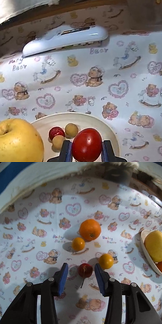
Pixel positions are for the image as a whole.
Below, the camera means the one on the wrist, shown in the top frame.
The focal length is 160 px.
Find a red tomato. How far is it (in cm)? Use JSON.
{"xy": [87, 140], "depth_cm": 12.0}
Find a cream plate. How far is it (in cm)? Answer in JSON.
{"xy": [109, 134], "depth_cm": 23.9}
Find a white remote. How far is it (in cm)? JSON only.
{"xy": [65, 38], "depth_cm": 22.0}
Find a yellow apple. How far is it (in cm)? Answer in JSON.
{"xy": [15, 147], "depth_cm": 17.5}
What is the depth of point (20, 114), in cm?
30.1
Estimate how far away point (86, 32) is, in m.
0.21
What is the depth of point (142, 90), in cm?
27.0
